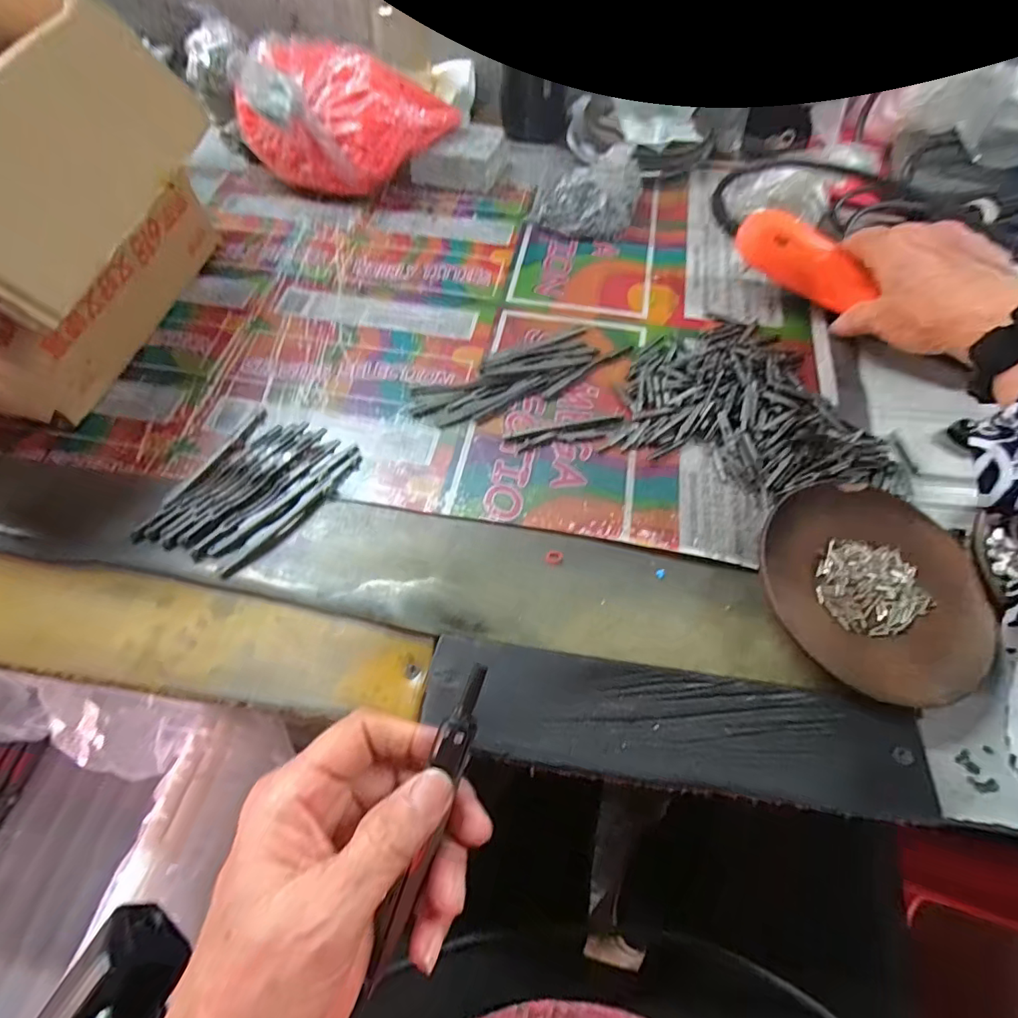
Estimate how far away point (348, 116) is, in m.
0.394
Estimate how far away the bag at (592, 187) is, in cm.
41.4
